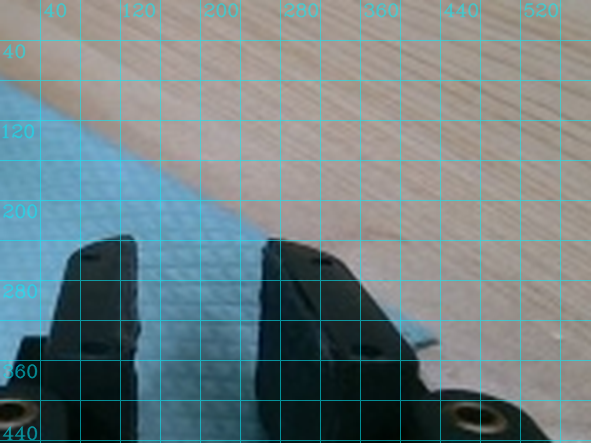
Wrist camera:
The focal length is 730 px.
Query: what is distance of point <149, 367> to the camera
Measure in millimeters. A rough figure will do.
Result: 98 millimetres
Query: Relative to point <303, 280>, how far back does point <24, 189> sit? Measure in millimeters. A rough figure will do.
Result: 44 millimetres
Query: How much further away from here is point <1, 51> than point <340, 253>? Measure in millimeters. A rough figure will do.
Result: 24 millimetres
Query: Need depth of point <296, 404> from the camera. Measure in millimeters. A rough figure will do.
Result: 82 millimetres
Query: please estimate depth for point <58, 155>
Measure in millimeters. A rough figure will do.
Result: 135 millimetres
